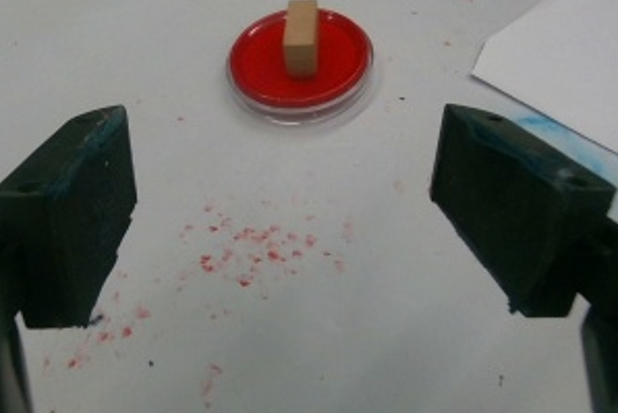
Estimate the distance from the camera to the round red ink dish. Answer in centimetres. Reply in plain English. Approximately 22.7 centimeters.
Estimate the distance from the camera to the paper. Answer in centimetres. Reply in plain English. Approximately 23.0 centimeters.
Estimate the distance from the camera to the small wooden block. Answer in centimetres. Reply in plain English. Approximately 22.7 centimeters.
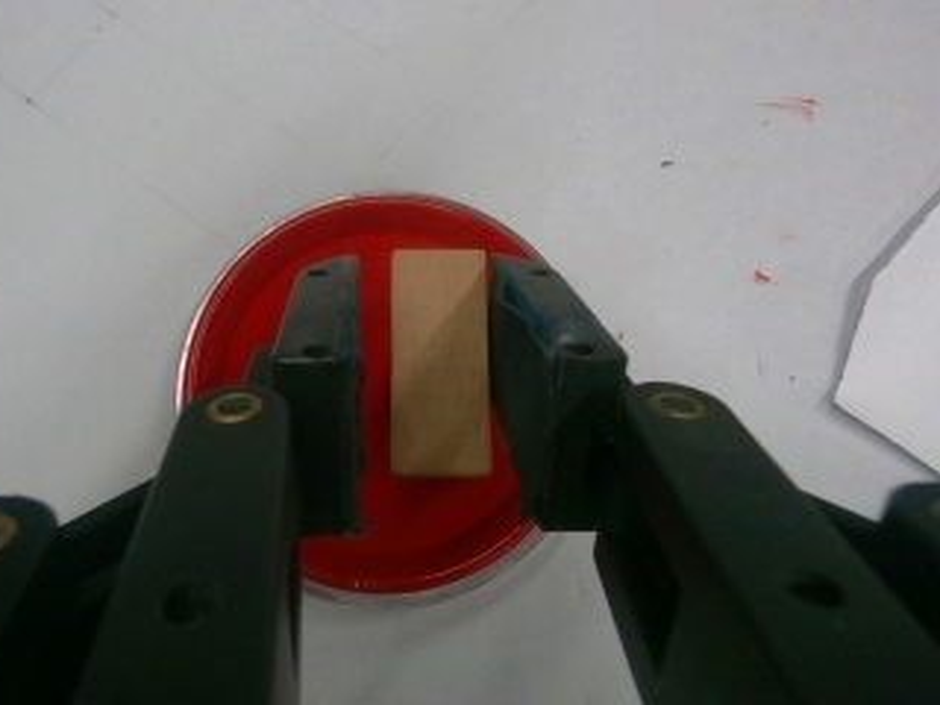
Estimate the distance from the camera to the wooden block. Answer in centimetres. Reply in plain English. Approximately 10.1 centimeters.
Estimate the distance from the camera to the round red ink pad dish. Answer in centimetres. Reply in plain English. Approximately 11.5 centimeters.
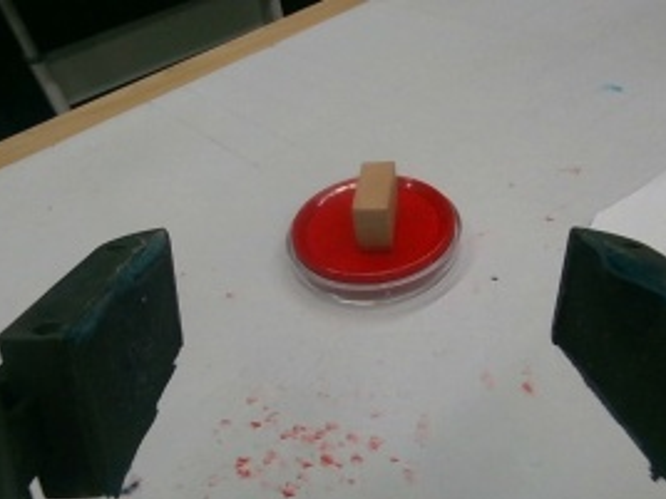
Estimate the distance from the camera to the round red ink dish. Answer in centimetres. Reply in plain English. Approximately 22.8 centimeters.
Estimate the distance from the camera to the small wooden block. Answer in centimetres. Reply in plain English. Approximately 22.3 centimeters.
